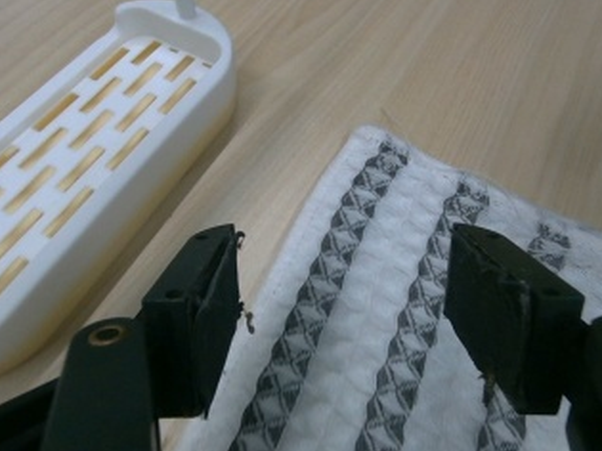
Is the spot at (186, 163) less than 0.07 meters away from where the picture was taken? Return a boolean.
false
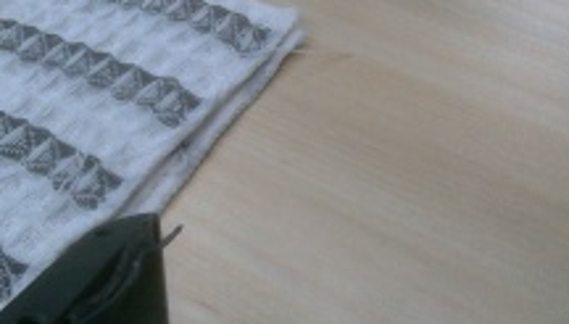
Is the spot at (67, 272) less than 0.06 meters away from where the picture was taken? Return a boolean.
false
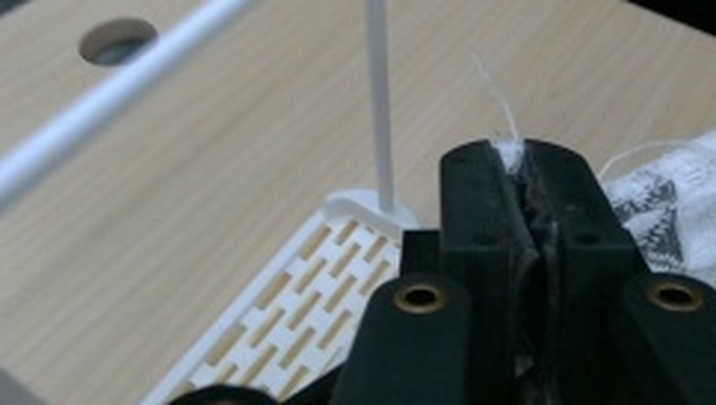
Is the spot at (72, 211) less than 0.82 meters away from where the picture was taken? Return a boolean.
true
